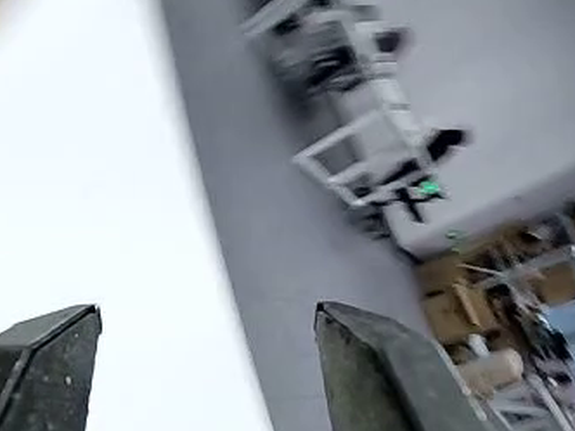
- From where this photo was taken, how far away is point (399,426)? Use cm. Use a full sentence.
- Point (399,426) has a depth from the camera of 6 cm.
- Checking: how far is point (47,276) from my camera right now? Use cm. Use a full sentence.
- Looking through the camera, point (47,276) is about 30 cm away.
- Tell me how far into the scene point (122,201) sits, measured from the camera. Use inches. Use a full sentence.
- Point (122,201) lies at roughly 16 in from the camera.
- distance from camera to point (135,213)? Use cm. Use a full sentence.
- Relative to the camera, point (135,213) sits at a depth of 41 cm.
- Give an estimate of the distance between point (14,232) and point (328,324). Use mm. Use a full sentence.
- Taking depth into account, point (14,232) and point (328,324) are 259 mm apart.
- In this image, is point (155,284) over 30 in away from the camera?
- Nope
